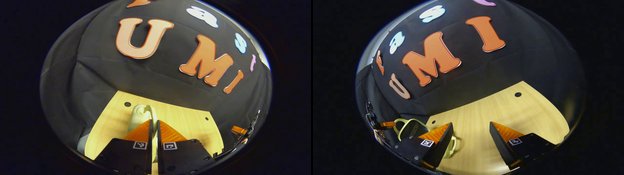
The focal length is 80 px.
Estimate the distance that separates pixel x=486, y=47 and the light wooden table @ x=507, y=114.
491mm.
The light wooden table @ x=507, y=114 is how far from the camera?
430mm.
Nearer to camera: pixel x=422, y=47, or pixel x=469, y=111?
Pixel x=422, y=47.
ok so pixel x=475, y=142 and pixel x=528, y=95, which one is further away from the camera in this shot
Pixel x=528, y=95.
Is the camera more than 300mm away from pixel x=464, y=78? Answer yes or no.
Yes.
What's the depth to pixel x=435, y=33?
322mm.
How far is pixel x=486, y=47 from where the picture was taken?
405mm.
